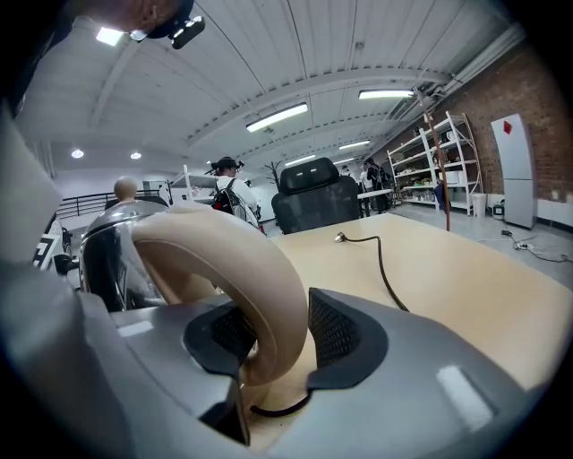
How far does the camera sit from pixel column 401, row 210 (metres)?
approx. 2.51 metres

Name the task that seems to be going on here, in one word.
Grasping

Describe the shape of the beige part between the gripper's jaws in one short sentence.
It is a thick, rounded arch that curves downward like a hook.

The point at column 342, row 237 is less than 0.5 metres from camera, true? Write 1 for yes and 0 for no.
1

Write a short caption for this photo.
Gripper holding a kettle's handle

